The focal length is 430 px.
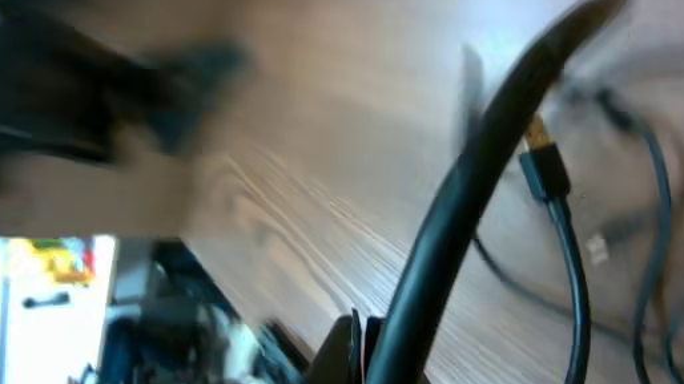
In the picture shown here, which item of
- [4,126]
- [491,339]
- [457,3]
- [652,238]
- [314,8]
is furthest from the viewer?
[314,8]

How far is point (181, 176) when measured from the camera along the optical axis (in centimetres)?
93.2

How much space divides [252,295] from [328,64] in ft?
1.296

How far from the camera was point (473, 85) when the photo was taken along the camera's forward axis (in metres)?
0.399

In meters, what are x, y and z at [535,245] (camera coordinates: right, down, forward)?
(0.161, 0.044, 0.349)

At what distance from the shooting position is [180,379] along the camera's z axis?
2.515 metres

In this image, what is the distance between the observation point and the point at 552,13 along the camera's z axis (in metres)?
0.339

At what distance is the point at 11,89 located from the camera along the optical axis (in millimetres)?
185

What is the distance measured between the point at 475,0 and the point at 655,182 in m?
0.229

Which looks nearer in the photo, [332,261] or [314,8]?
[332,261]

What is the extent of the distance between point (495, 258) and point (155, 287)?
2.522m

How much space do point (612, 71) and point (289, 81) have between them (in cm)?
45.3

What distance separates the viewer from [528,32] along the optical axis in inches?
14.02

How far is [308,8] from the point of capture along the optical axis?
619mm

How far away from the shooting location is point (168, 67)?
251mm

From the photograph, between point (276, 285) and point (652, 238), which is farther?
point (276, 285)

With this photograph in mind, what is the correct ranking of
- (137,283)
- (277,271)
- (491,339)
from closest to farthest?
1. (491,339)
2. (277,271)
3. (137,283)

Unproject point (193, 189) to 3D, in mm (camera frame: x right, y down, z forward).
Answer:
(-314, -6, 940)

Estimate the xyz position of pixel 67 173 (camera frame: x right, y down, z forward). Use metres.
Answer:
(-0.499, -0.035, 0.811)

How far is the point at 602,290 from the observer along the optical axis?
0.308 metres

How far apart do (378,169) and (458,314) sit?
18.2 cm

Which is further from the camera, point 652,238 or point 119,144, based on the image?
point 652,238

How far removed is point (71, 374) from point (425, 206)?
257.3 centimetres
